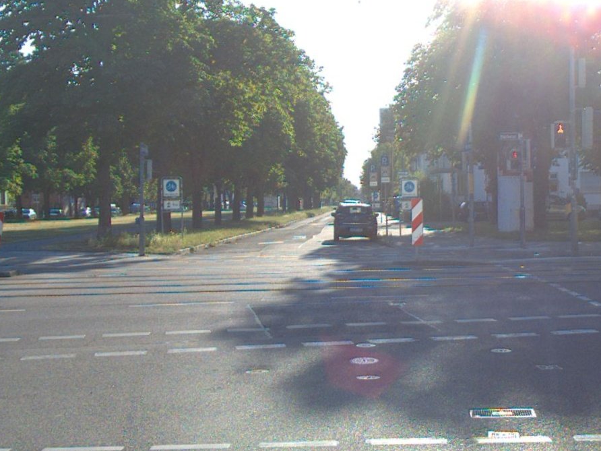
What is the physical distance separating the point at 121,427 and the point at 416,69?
161ft

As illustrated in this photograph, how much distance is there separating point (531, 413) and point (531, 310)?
637 cm

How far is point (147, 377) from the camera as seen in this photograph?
32.4 ft

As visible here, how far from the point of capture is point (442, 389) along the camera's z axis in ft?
29.4

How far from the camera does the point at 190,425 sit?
771 centimetres

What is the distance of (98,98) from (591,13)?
1594 centimetres

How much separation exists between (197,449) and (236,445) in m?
0.27

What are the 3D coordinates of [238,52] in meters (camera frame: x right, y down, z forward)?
(-2.60, -7.01, 46.69)

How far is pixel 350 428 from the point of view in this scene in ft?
24.4

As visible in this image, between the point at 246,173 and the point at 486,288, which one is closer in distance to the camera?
the point at 486,288

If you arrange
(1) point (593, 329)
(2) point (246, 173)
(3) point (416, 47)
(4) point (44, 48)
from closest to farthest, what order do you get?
(1) point (593, 329)
(4) point (44, 48)
(3) point (416, 47)
(2) point (246, 173)

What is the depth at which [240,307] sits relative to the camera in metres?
15.2

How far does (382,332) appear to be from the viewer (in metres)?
12.2

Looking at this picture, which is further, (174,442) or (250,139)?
(250,139)

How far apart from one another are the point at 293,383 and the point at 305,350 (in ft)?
6.07

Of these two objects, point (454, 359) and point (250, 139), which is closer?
point (454, 359)

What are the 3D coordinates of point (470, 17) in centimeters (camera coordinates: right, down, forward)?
(710, -830, 4505)

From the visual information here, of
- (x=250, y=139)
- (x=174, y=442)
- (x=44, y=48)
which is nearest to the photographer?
(x=174, y=442)

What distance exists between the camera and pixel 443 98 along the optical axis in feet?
141

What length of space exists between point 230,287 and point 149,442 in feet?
37.4

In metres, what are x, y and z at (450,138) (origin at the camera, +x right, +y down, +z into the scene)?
(6.95, -3.84, 50.14)

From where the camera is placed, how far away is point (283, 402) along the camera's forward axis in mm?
8584

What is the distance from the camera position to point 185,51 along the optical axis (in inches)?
1500
